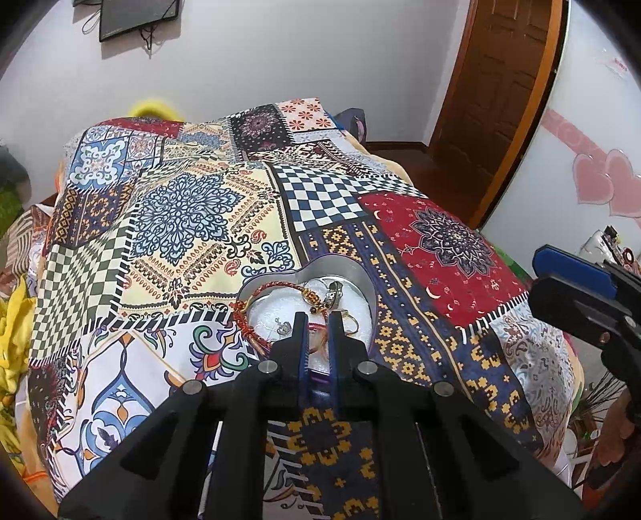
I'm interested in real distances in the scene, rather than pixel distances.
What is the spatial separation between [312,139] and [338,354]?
566mm

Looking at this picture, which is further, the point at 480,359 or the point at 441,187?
the point at 441,187

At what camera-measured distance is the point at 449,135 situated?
1.619 m

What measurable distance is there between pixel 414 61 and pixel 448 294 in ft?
6.057

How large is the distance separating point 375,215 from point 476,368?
193 millimetres

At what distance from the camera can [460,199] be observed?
5.196ft

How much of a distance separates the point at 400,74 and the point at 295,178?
65.52 inches

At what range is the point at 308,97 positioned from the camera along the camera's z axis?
1226 millimetres

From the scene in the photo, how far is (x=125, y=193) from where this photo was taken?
30.7cm

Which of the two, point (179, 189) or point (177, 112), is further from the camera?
point (177, 112)

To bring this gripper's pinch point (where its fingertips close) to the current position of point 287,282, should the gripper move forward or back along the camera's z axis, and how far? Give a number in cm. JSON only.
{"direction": "forward", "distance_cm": 4.2}

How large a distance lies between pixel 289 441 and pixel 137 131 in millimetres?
599

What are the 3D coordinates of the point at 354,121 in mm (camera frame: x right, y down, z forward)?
(187, -771, 1224)

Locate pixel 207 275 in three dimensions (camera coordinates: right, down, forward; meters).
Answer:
(-0.096, 0.015, 0.192)

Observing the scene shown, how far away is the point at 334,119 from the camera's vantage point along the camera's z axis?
2.031 ft

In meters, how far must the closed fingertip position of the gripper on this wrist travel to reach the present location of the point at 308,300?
0.046

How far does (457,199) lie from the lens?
157.5cm

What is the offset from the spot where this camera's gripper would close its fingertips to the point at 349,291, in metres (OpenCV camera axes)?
(0.021, -0.010, 0.051)

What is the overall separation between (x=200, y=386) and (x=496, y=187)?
124.3 centimetres

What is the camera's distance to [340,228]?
0.836 ft

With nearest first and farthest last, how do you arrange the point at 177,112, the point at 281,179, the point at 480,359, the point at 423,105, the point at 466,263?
the point at 480,359, the point at 466,263, the point at 281,179, the point at 177,112, the point at 423,105

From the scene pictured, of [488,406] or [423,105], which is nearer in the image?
[488,406]

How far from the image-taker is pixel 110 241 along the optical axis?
189 millimetres

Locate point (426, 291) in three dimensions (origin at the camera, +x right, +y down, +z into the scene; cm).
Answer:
(9.5, 3.0, 20.8)

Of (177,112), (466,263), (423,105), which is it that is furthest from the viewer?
(423,105)

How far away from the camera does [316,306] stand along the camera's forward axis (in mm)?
173

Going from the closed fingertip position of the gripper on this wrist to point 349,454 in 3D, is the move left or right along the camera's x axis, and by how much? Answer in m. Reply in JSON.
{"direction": "right", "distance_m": 0.018}
